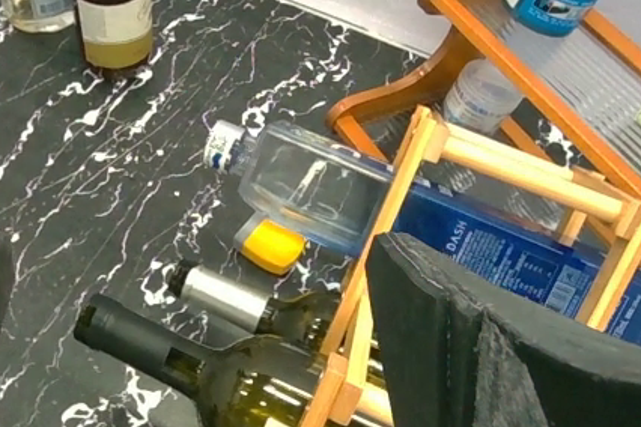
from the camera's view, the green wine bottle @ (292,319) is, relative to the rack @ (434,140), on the left.
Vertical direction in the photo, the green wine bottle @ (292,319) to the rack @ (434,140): up.
